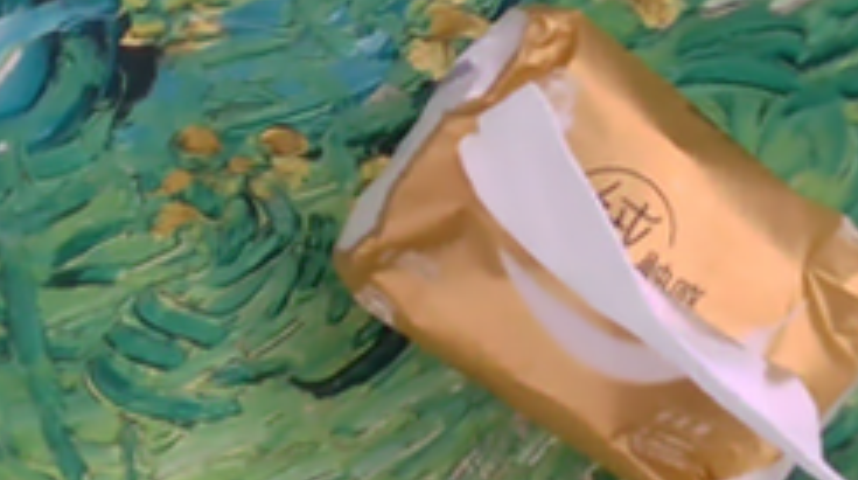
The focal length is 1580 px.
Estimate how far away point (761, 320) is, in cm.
40.7
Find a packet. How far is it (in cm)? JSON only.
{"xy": [579, 243], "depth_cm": 36.0}
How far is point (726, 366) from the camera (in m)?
0.374
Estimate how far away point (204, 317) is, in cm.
45.9
